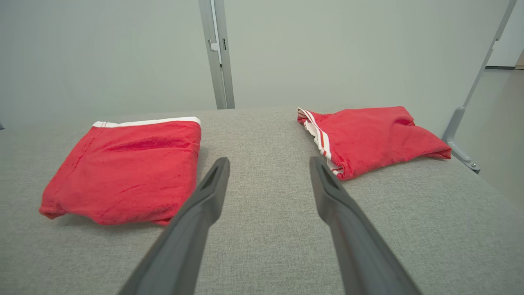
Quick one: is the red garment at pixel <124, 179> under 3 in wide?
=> no
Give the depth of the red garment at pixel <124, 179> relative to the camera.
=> It's roughly 21.9 cm from the lens.
